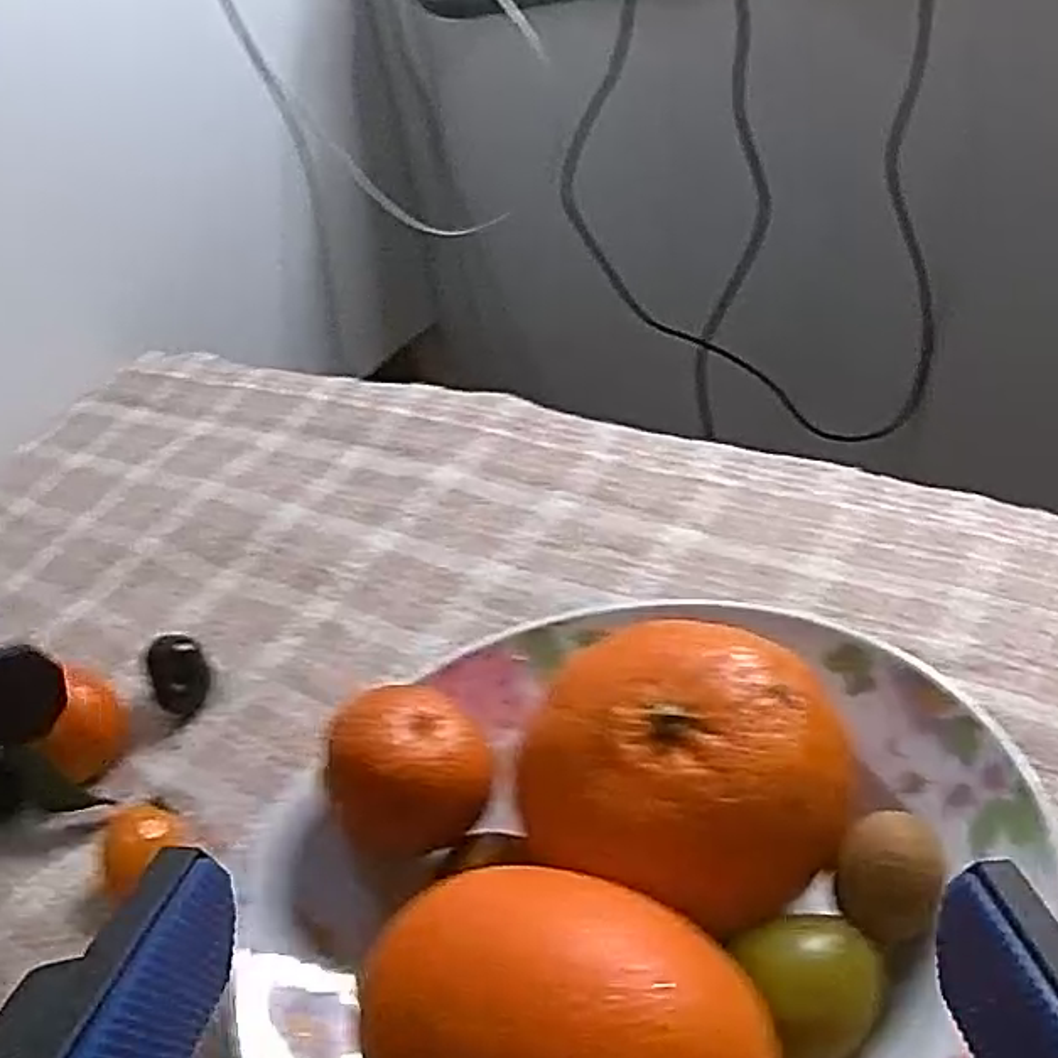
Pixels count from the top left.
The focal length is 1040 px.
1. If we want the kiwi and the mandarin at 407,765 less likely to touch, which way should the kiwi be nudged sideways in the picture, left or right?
Right.
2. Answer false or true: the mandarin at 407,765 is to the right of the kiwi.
False.
